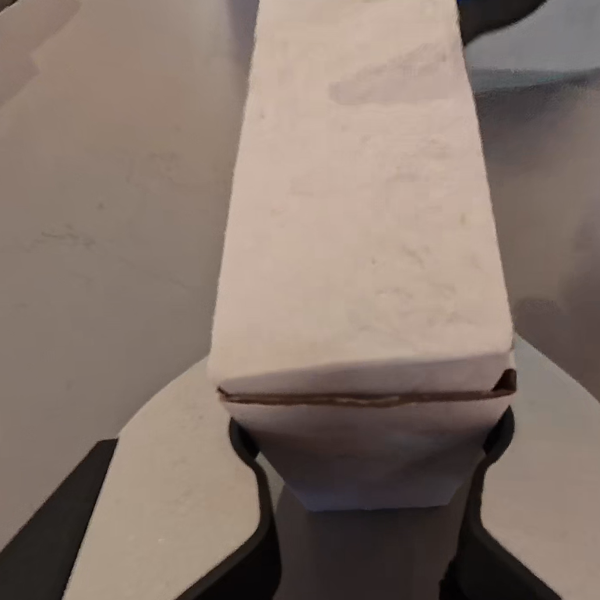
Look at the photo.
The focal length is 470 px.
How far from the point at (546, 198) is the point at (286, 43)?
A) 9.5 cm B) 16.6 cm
B

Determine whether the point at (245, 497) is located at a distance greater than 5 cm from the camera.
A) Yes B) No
A

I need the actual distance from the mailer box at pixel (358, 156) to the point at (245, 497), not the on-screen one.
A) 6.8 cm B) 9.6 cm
A

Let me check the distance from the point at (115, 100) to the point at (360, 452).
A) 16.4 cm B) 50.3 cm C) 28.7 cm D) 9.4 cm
C

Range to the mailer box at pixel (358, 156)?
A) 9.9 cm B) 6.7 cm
A

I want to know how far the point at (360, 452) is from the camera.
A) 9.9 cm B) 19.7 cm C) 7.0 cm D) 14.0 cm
A

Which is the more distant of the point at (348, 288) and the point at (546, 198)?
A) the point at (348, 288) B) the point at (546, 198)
B

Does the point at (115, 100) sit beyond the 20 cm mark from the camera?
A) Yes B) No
A

